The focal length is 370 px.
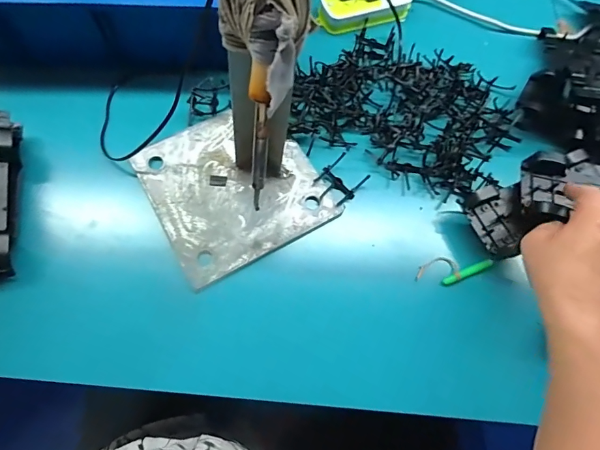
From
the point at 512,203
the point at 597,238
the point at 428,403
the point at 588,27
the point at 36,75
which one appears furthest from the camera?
the point at 588,27

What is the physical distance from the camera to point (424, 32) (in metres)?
0.580

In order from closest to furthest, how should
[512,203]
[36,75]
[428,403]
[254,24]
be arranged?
1. [254,24]
2. [428,403]
3. [512,203]
4. [36,75]

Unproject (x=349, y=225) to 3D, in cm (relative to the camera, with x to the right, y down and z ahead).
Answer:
(5.9, 0.1, 46.5)

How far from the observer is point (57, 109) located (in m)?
0.506

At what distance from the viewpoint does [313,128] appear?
473 millimetres

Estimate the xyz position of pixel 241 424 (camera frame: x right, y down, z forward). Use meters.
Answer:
(-0.084, 0.286, 0.526)

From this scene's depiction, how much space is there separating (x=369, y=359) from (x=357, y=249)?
0.125m

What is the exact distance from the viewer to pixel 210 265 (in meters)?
0.412

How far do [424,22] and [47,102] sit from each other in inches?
22.58

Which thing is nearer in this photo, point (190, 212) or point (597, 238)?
point (597, 238)

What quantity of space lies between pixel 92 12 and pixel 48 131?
0.611 ft

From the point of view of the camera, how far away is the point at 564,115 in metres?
0.496

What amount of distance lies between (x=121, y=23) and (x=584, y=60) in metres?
0.618

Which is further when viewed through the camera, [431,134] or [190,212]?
[431,134]

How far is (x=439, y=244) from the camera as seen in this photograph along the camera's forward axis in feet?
1.515

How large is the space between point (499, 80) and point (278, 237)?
15.06 inches

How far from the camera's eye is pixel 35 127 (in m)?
0.506

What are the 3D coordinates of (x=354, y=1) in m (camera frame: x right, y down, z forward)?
(0.078, -0.325, 0.551)

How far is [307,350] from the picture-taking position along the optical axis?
0.426 metres

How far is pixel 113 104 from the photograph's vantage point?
1.579ft

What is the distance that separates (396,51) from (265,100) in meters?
0.352
